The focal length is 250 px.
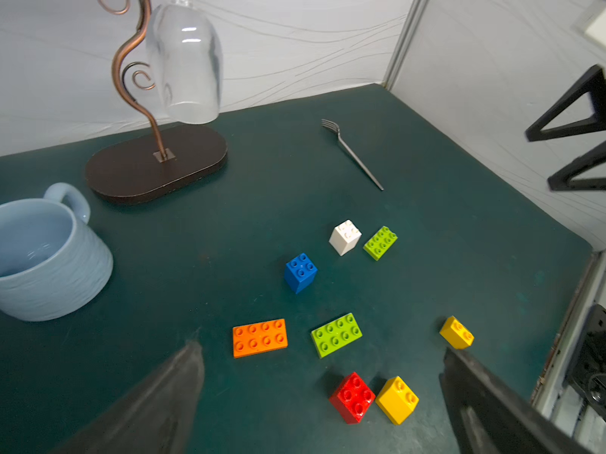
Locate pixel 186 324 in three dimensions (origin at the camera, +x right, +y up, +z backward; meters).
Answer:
(-0.140, -0.111, -0.325)

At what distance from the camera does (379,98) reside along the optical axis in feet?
2.475

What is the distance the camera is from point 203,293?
35.0cm

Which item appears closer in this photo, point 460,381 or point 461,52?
point 460,381

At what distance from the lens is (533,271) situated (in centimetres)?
46.0

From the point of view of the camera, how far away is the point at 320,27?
0.570m

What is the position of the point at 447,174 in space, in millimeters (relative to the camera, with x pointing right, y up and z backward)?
(355, 120, -592)

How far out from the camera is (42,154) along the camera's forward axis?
1.414 feet

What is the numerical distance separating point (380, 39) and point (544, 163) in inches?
20.64

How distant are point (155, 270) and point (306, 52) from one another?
0.539 meters

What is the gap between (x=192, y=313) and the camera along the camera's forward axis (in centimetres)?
33.4

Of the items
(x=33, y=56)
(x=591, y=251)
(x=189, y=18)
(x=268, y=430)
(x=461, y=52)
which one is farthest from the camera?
(x=461, y=52)

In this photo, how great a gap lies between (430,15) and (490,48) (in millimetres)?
190

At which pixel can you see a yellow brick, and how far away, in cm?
(397, 400), 28.4 cm

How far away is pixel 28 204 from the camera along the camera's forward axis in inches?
11.43

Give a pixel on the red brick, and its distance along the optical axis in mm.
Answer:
(351, 397), 268 mm

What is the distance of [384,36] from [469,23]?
21.5 cm

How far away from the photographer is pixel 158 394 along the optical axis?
7.5 cm

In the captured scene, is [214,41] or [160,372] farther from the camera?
[214,41]
